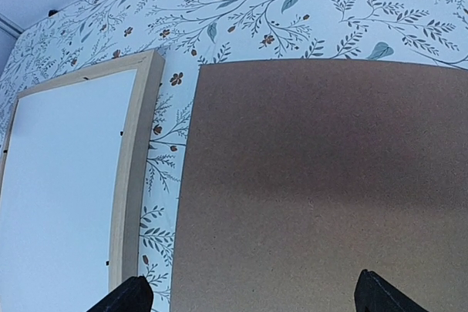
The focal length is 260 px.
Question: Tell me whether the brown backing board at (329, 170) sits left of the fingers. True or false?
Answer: False.

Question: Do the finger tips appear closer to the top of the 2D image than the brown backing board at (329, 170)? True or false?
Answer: False.

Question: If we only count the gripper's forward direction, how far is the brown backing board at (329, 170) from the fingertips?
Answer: 12.4 cm.

